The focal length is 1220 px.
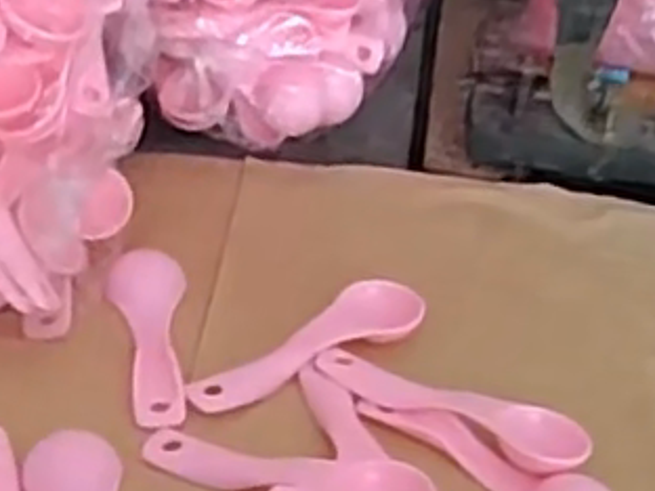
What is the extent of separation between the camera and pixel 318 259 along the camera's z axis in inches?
22.55

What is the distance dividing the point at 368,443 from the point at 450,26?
1.336ft

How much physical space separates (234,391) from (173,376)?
0.025 meters

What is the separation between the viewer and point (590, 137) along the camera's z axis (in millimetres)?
639

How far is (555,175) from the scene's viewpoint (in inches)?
25.25

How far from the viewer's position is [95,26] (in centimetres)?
51.4

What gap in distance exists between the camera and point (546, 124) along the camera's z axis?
641mm

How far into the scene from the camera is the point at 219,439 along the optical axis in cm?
46.0

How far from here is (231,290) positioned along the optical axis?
546 millimetres

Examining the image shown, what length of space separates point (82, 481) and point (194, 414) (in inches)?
2.09

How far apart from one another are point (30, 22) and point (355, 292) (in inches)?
6.83

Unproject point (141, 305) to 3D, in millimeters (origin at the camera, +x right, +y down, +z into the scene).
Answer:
(-80, 26, 525)

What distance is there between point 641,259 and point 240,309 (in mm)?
191

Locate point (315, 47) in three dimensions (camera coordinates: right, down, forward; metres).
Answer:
(-0.006, -0.099, 0.626)

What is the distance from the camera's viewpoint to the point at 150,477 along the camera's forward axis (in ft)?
1.463

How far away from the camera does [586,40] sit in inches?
25.96

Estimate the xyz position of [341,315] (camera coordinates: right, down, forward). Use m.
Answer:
(0.006, 0.030, 0.520)

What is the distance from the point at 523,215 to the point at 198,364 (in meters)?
0.195
